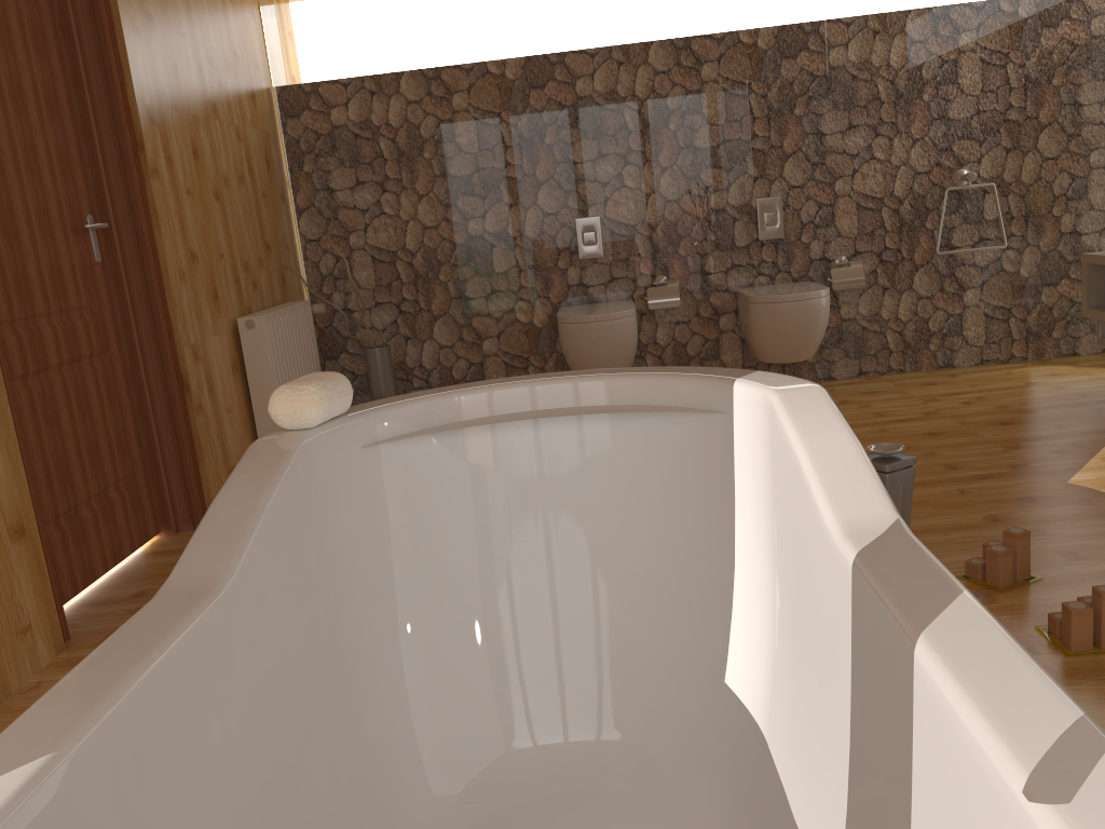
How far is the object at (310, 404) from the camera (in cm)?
153.7
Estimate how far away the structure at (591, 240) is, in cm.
470.0
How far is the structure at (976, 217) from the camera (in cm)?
454.1
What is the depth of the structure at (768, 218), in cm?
464.4
